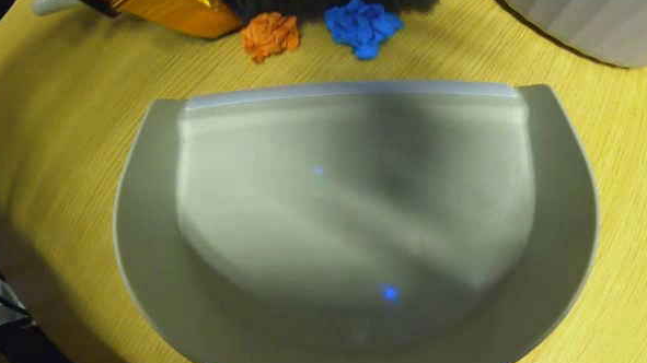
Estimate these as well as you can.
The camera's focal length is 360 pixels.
Q1. Let me know the depth of the wad located at <361, 25>. I need it in centimeters.
A1. 20.5 centimeters

Q2. Let me know the depth of point <511, 108>. I need it in centimeters.
A2. 16.4 centimeters

Q3. Let me know the depth of the dustpan located at <359, 226>. I need it in centimeters.
A3. 16.0 centimeters

